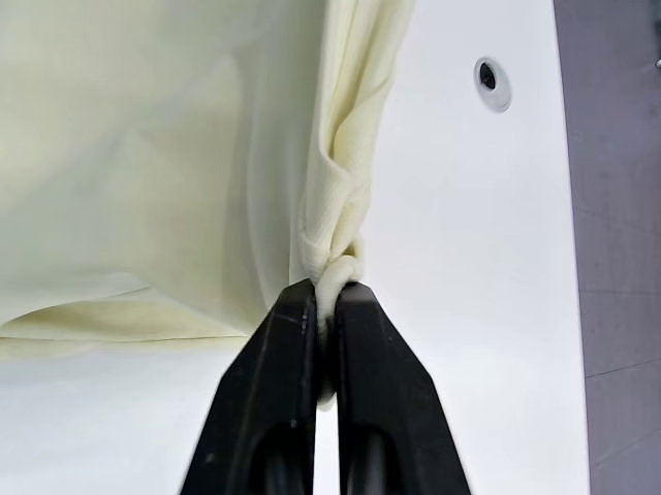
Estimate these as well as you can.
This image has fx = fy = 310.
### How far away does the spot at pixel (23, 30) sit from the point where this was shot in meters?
0.138 m

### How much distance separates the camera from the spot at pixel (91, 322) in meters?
0.146 m

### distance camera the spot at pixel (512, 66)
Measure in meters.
0.335 m

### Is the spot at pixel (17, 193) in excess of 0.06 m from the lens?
yes

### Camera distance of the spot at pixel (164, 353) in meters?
0.154 m

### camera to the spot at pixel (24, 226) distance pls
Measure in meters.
0.137 m

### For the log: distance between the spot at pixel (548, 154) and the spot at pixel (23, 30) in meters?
0.442 m

